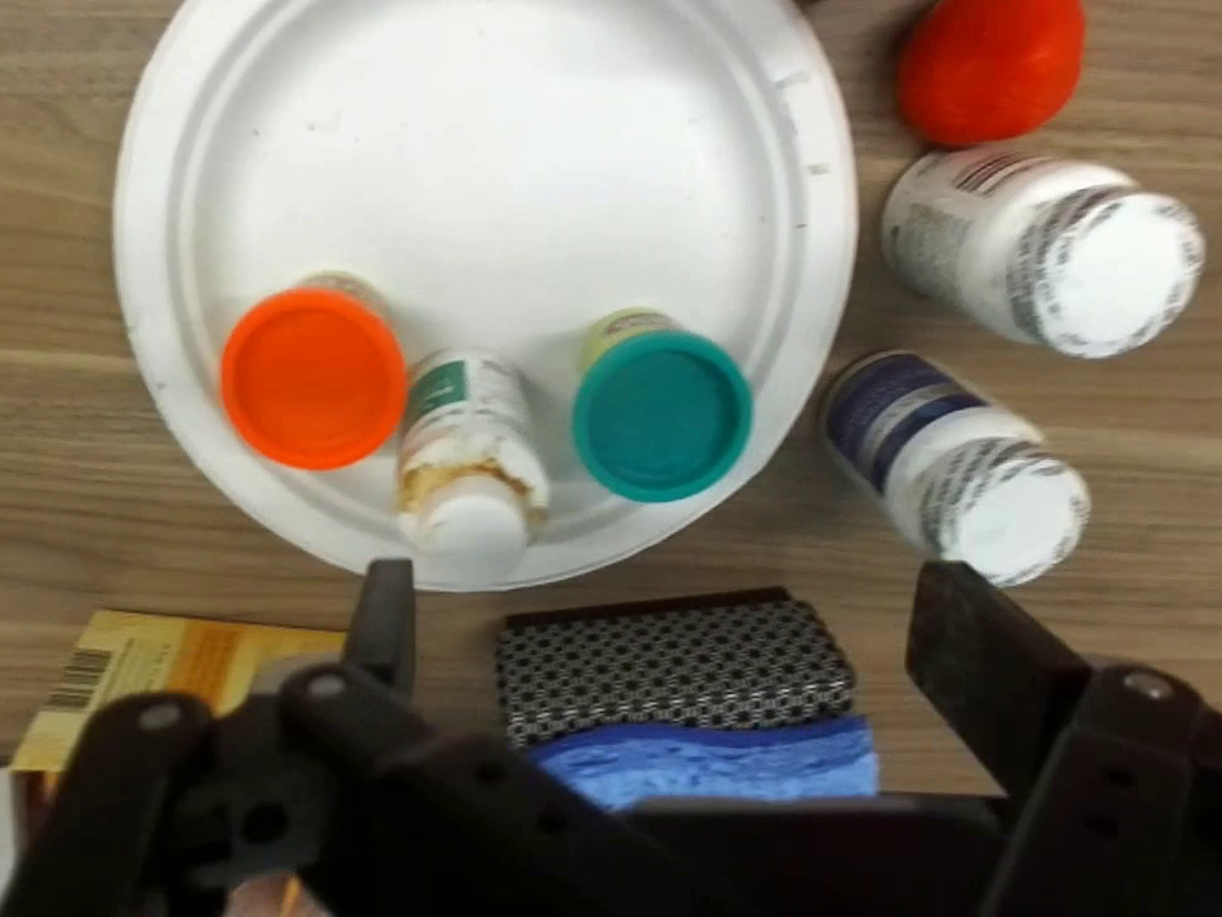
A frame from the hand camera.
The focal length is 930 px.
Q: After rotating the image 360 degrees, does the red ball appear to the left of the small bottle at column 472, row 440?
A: no
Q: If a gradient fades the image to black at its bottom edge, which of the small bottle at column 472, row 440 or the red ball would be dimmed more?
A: the small bottle
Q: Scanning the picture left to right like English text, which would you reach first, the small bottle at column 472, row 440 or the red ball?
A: the small bottle
